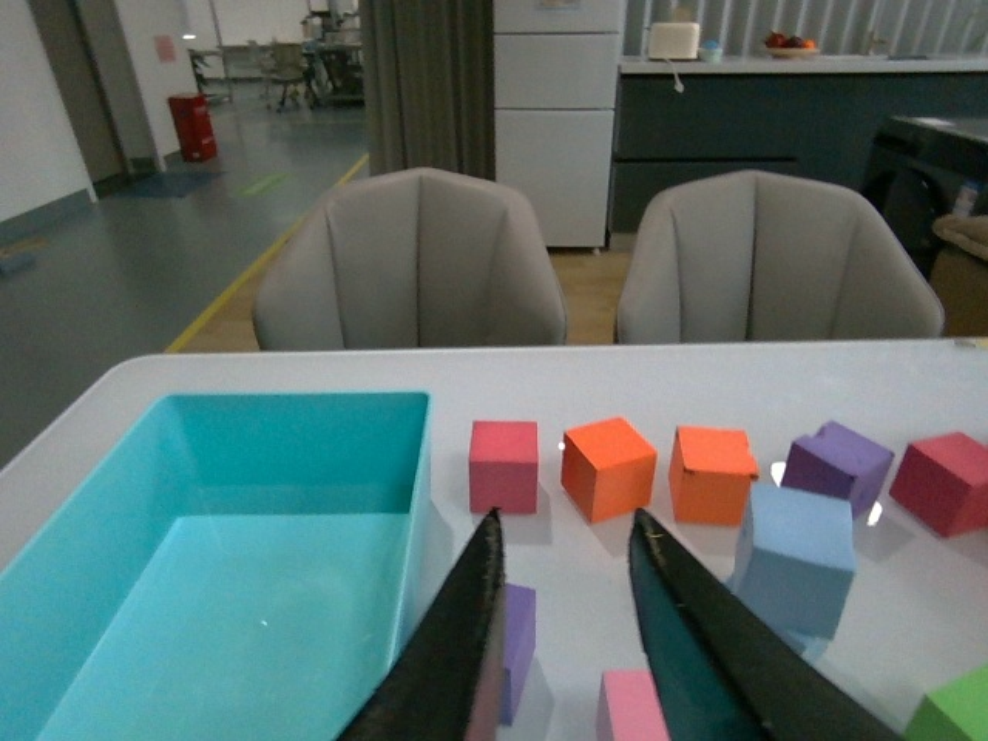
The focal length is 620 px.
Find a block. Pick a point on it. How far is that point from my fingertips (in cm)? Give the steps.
Where the fingertips would meet: at (547, 508), depth ≈ 10.2 cm
Block: at (609, 462), depth ≈ 50.4 cm
Ahead = object depth - fingertip depth = 50.4 - 10.2 = 40.2 cm
Right of the fingertips ≈ 8.5 cm
Down from the fingertips ≈ 4.7 cm
Straight-line distance = √(ahead² + right² + down²) = √(40.2² + 8.5² + 4.7²) = 41.4 cm
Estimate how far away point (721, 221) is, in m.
0.983
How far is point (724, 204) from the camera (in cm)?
99.0
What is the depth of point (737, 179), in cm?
101.9
